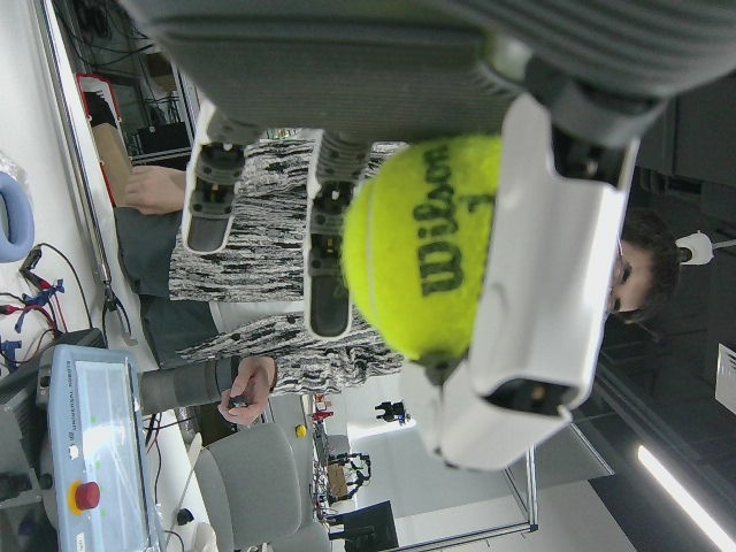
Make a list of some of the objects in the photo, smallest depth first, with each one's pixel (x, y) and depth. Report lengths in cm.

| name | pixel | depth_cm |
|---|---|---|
| blue tape roll | [20, 239] | 69.6 |
| gray office chair | [247, 480] | 192.2 |

